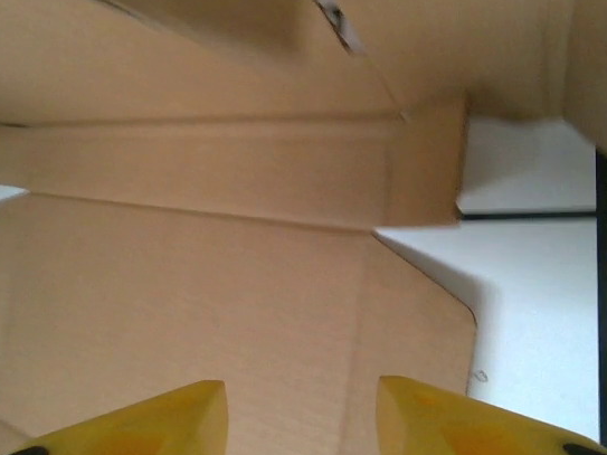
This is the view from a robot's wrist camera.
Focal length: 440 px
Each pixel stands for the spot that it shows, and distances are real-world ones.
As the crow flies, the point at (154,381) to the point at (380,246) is 14.5 cm.
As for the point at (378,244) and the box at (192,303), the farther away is the box at (192,303).
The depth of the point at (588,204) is 15.2 cm.
